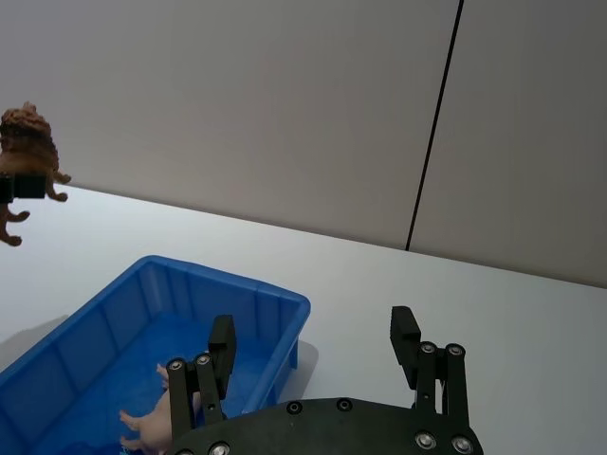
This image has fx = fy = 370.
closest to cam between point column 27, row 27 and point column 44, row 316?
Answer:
I'd say point column 44, row 316.
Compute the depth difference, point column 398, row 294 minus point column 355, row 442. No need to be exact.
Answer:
34 centimetres more distance.
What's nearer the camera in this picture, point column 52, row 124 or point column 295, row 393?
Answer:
Looks like point column 295, row 393.
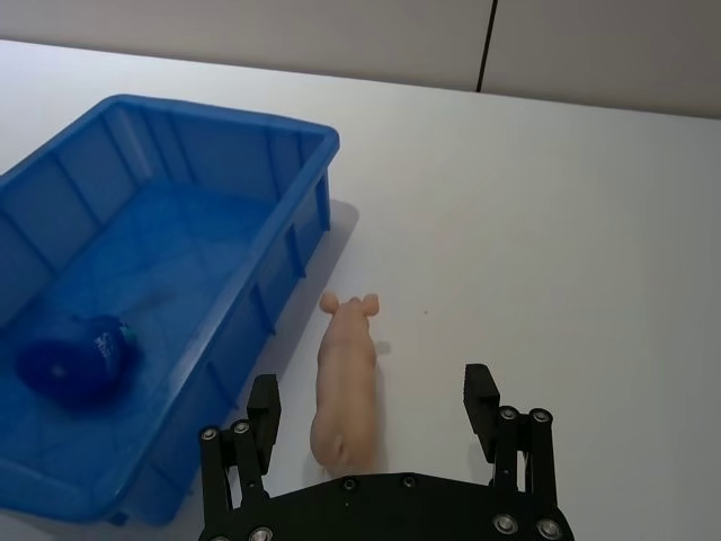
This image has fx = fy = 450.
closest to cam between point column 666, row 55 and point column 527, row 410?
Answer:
I'd say point column 527, row 410.
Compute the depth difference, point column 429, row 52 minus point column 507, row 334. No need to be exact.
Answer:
17 centimetres more distance.
